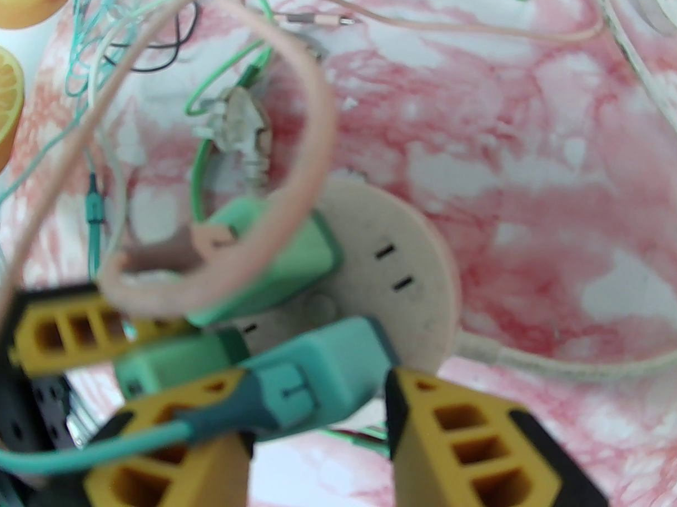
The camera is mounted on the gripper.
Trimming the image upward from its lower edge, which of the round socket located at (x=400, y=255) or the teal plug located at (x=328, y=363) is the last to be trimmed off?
the round socket
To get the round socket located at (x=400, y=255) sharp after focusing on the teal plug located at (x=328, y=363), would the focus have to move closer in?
no
